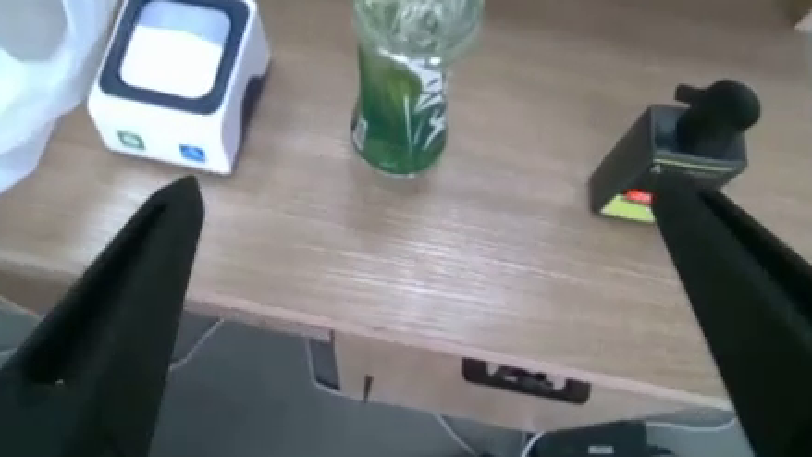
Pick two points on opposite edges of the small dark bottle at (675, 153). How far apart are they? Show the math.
True size ≈ 13.2 cm
Endpoints: (595, 210), (755, 97)
Size in pixels = √((755 - 595)² + (210 - 97)²) = 196 px
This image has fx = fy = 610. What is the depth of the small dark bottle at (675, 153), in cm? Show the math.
Depth = focal length × true size / size in pixels = 610 × 13.2 / 196 = 41.1 cm
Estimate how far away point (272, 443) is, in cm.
106.9
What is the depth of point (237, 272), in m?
0.430
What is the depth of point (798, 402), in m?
0.083
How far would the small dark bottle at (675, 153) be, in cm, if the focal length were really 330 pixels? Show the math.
Depth = focal length × true size / size in pixels = 330 × 13.2 / 196 = 22.2 cm
